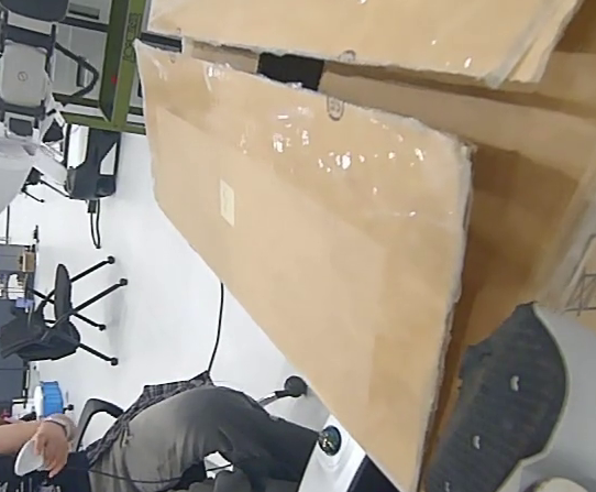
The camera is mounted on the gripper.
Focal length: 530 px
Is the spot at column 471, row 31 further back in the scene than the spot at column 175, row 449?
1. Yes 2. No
2.
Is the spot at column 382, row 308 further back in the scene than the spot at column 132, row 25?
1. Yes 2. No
2.
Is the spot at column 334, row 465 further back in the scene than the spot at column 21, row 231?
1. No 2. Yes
1.
